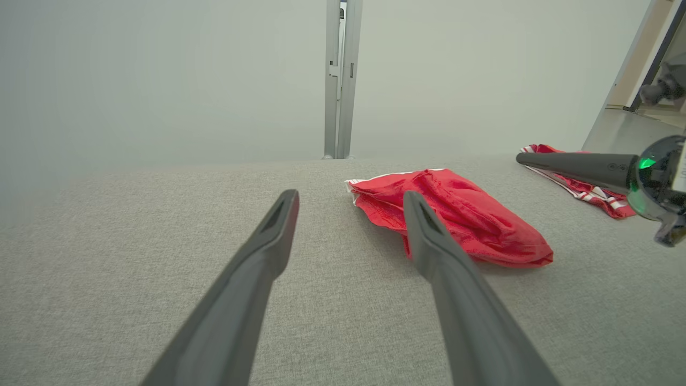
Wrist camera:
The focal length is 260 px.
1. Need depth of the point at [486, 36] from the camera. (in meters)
0.707
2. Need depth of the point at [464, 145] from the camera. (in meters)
0.874
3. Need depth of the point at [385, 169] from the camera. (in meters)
0.439
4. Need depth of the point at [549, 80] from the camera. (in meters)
0.815
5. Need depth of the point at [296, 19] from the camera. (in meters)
0.609
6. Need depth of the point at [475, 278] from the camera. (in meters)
0.069
